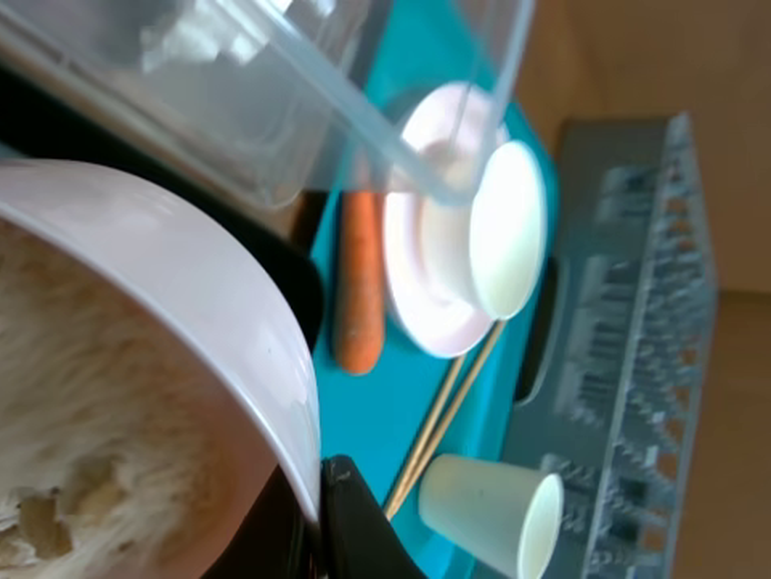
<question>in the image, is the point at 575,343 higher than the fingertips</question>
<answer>yes</answer>
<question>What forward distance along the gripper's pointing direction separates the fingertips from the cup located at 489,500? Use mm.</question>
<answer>184</answer>
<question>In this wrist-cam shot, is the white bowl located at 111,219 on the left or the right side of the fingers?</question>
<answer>left</answer>
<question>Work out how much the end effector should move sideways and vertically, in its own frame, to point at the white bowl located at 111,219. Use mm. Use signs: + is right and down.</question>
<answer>-31, -46</answer>
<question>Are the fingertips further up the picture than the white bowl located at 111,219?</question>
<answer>no</answer>
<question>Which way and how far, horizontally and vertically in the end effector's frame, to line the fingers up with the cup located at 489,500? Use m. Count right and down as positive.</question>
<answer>0.117, 0.212</answer>
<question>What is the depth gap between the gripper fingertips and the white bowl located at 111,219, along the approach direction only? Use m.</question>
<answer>0.007</answer>
